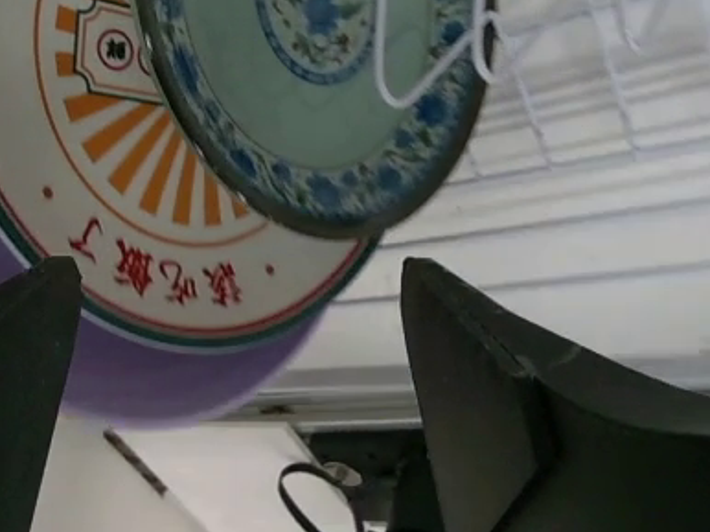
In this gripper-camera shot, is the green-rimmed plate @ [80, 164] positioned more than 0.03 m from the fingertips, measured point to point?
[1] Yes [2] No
1
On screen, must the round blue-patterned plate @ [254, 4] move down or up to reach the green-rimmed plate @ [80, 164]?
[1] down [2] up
1
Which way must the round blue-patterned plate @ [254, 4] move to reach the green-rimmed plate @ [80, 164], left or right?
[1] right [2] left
2
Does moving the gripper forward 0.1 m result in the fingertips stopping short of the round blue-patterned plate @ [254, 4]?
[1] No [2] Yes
1
